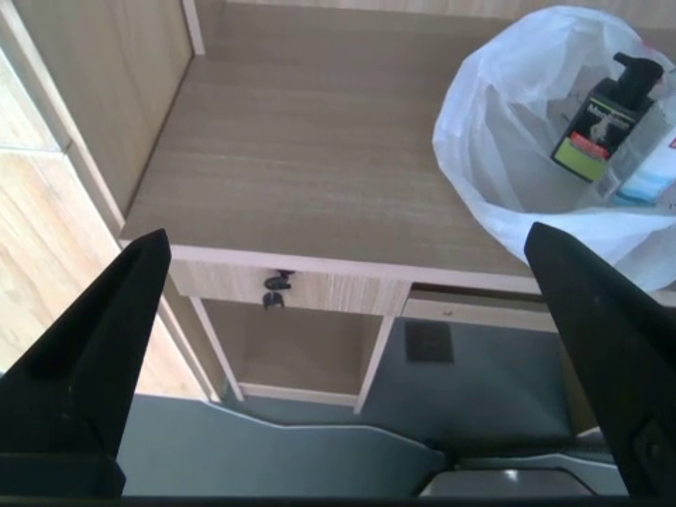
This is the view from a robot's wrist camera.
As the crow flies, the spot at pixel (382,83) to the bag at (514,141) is 182 millimeters.
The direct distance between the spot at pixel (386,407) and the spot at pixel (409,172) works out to 710 millimeters.
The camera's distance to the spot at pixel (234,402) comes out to 1065 millimeters.
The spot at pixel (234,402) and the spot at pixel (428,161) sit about 776 millimeters from each other.
